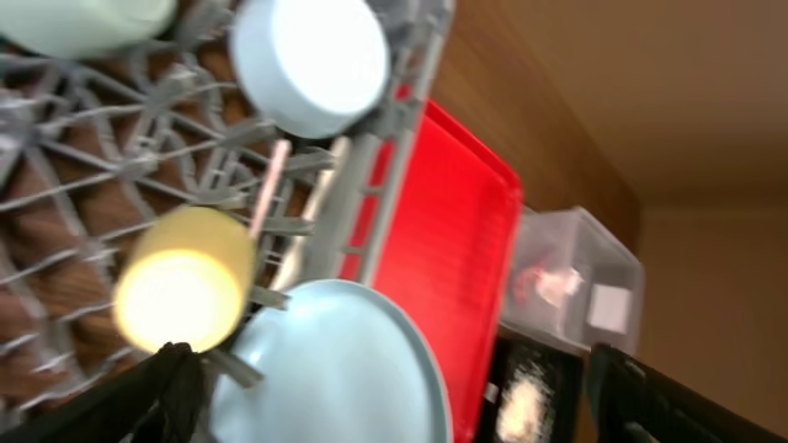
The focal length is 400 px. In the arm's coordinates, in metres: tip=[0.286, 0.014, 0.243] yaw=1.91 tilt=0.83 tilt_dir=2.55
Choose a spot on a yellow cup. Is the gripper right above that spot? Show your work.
Yellow cup: pixel (181, 289)
Spot straight below the gripper: (208, 288)
Gap right in the picture ~ -0.012 m
Gap up in the picture ~ 0.000 m
Picture right, in the arm's axes = (cos(yaw), sin(yaw)) = (cos(1.91), sin(1.91)) = (-0.333, 0.943)
Picture up, in the arm's axes = (-sin(yaw), cos(yaw)) = (-0.943, -0.333)
Move = gap right * picture right + gap up * picture up = -0.012 * (-0.333, 0.943) + 0.000 * (-0.943, -0.333) = (0.004, -0.011) m
Goal = tip + move = (0.286, 0.014) + (0.004, -0.011) = (0.290, 0.003) m
Distance to move = sqrt(0.004**2 + (-0.011)**2) = 0.012 m
Lined up (within 0.02 m)? 0.012 < 0.02, so yes
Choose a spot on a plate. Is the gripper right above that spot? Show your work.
Plate: pixel (351, 389)
Spot straight below the gripper: (208, 288)
Gap right in the picture ~ 0.095 m
Gap up in the picture ~ -0.079 m
Picture right, in the arm's axes = (cos(yaw), sin(yaw)) = (cos(1.91), sin(1.91)) = (-0.333, 0.943)
Picture up, in the arm's axes = (-sin(yaw), cos(yaw)) = (-0.943, -0.333)
Move = gap right * picture right + gap up * picture up = 0.095 * (-0.333, 0.943) + (-0.079) * (-0.943, -0.333) = (0.043, 0.116) m
Goal = tip + move = (0.286, 0.014) + (0.043, 0.116) = (0.329, 0.130) m
Distance to move = sqrt(0.043**2 + 0.116**2) = 0.124 m
Lined up (within 0.02 m)? 0.124 >= 0.02, so no
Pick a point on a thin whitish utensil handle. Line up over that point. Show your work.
Thin whitish utensil handle: pixel (283, 145)
Spot straight below the gripper: (208, 288)
Gap right in the picture ~ 0.081 m
Gap up in the picture ~ 0.094 m
Picture right, in the arm's axes = (cos(yaw), sin(yaw)) = (cos(1.91), sin(1.91)) = (-0.333, 0.943)
Picture up, in the arm's axes = (-sin(yaw), cos(yaw)) = (-0.943, -0.333)
Move = gap right * picture right + gap up * picture up = 0.081 * (-0.333, 0.943) + 0.094 * (-0.943, -0.333) = (-0.116, 0.045) m
Goal = tip + move = (0.286, 0.014) + (-0.116, 0.045) = (0.170, 0.059) m
Distance to move = sqrt((-0.116)**2 + 0.045**2) = 0.124 m
Lined up already (within 0.02 m)? 0.124 >= 0.02, so no
